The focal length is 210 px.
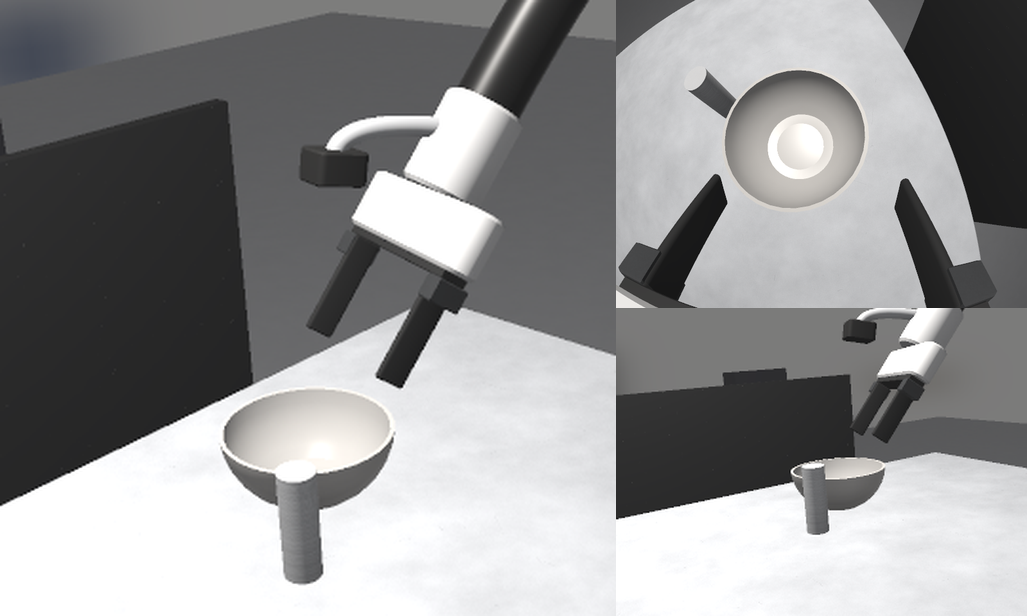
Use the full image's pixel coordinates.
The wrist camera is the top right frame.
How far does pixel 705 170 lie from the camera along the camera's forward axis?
0.689 feet

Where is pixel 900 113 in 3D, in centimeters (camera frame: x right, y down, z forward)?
(8.3, -4.2, 20.7)

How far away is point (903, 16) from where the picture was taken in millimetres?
1016

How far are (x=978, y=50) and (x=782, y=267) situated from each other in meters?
0.571

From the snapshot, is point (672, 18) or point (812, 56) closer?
point (812, 56)

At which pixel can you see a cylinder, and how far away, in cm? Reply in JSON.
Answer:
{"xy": [709, 90], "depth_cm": 16.2}

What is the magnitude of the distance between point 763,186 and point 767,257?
75mm

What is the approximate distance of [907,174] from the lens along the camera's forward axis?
19.5cm

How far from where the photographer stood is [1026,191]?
1.062ft

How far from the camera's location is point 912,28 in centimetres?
99.5

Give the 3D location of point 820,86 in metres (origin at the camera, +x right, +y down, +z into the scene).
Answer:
(-0.001, -0.061, 0.184)

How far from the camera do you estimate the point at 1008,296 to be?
658 mm

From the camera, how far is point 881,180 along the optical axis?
0.196m

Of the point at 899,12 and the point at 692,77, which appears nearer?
the point at 692,77

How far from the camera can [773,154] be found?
20.3 centimetres

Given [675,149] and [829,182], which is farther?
[675,149]

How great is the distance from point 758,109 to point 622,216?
0.912 feet

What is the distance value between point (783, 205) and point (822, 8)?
0.259 meters
